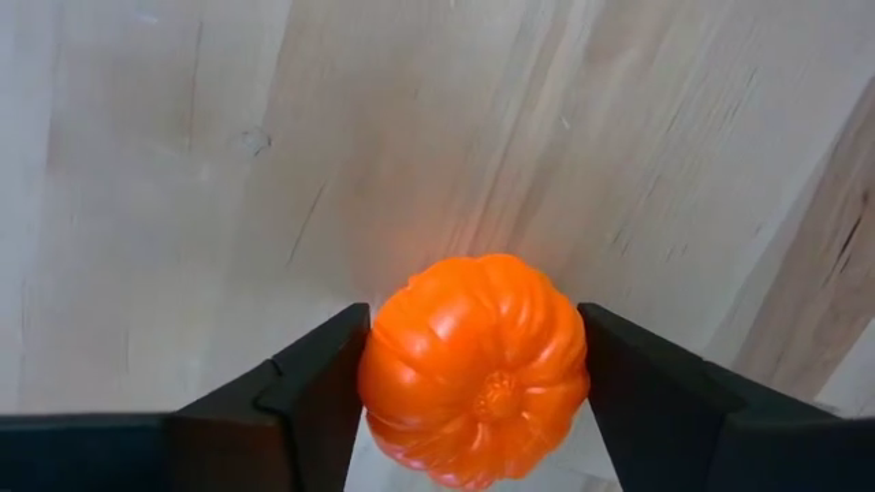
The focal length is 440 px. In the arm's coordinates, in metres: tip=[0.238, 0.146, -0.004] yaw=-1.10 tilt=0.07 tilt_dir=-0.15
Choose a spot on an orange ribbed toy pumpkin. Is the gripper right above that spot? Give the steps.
Orange ribbed toy pumpkin: pixel (475, 377)
Going straight down, the gripper lands at: (481, 326)
Error right in the image: about -0.004 m
Error up in the image: about -0.001 m
Image right, in the arm's axes = (cos(yaw), sin(yaw)) = (cos(-1.10), sin(-1.10)) = (0.454, -0.891)
Image up, in the arm's axes = (-sin(yaw), cos(yaw)) = (0.891, 0.454)
Move = error right * image right + error up * image up = -0.004 * (0.454, -0.891) + (-0.001) * (0.891, 0.454) = (-0.003, 0.003) m
Goal = tip + move = (0.238, 0.146) + (-0.003, 0.003) = (0.235, 0.149) m
Length of the move = sqrt((-0.003)^2 + 0.003^2) = 0.004 m
Lined up (within 0.02 m)? 0.004 < 0.02, so yes
